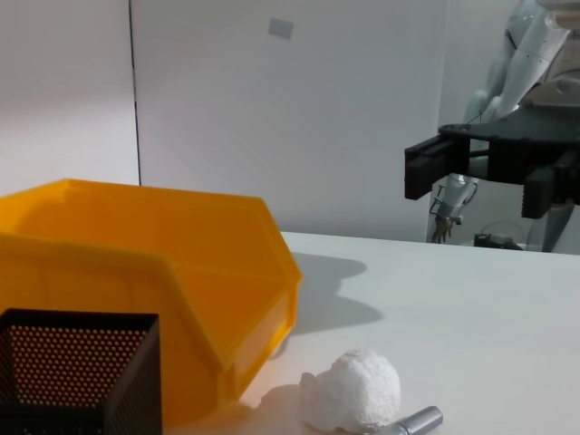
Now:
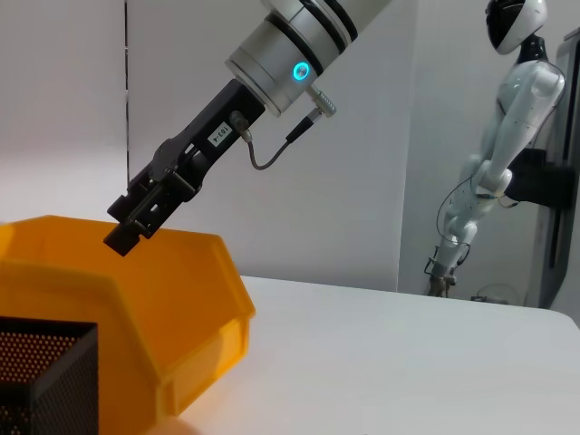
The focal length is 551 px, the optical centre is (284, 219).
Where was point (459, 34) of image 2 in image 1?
out of view
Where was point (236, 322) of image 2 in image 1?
[284, 291]
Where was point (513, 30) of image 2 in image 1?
out of view
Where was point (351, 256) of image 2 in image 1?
[378, 208]
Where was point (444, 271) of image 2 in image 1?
[450, 211]
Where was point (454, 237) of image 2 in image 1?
[461, 177]
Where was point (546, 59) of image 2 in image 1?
out of view
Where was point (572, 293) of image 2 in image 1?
out of view
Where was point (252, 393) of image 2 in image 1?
[303, 364]
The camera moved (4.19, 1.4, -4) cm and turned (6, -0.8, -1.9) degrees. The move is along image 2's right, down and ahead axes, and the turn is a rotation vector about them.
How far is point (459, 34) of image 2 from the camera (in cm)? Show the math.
In image 1: out of view, so can't triangulate
Depth ≈ 238.1 cm
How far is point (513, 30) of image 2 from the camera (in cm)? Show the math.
In image 1: out of view, so can't triangulate
Depth ≈ 179.6 cm
